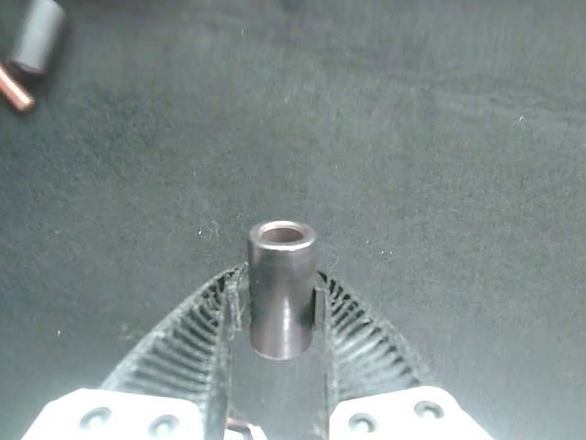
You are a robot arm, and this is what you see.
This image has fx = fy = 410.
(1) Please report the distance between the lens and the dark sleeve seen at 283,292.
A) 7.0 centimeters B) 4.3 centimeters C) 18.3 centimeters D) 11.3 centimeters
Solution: D) 11.3 centimeters
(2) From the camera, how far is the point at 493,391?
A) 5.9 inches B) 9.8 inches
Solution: B) 9.8 inches
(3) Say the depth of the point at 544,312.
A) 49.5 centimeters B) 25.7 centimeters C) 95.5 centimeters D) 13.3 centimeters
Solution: B) 25.7 centimeters
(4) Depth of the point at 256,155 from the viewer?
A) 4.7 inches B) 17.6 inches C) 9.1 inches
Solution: C) 9.1 inches
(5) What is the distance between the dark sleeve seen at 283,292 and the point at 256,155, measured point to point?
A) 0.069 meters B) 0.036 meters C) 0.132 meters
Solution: C) 0.132 meters
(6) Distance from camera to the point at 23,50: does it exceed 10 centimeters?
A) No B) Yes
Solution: B) Yes
